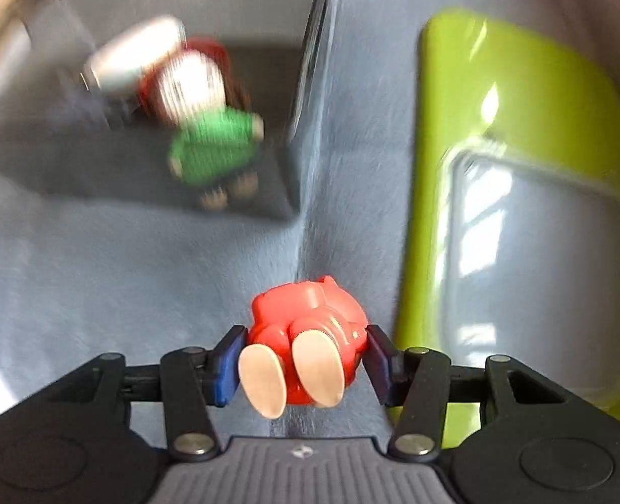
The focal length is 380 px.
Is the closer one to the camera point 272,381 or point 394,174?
point 272,381

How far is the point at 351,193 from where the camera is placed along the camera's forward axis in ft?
1.042

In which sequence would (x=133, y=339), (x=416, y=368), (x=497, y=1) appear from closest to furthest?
(x=416, y=368) < (x=133, y=339) < (x=497, y=1)

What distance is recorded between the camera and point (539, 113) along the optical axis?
12.61 inches

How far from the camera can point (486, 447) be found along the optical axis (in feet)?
0.178

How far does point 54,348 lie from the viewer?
0.316m

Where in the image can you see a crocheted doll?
[207,128]

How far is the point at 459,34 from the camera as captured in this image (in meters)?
0.343

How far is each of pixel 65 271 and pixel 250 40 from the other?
1.059 ft

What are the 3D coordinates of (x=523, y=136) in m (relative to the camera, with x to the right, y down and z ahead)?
(0.211, -0.114, 0.315)

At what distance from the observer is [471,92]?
327 mm

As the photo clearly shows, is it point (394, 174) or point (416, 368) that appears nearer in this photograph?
point (416, 368)

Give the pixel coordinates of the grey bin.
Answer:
(313, 72)

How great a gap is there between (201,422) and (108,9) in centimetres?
59.8

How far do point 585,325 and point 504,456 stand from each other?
0.309 m

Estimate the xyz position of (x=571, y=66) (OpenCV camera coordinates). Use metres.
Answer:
(0.318, -0.224, 0.333)

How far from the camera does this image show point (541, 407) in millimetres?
63

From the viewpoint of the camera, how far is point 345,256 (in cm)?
30.6

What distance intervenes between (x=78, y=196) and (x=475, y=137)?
1.324 feet
